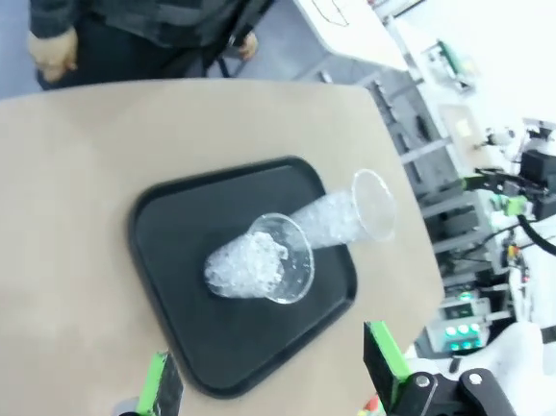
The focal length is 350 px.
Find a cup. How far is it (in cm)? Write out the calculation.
Location: (266, 263)
Endpoints: (216, 251), (313, 262)
Size in pixels = √((313 - 216)² + (262 - 251)²) = 98 px
True size ≈ 11.0 cm
Distance from the camera = focal length × true size / size in pixels = 350 × 11.0 / 98 = 39.3 cm
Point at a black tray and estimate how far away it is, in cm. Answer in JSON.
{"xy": [228, 343], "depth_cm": 40.6}
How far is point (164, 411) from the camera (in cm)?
10.8
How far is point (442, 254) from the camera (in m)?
2.396
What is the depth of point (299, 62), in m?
2.216
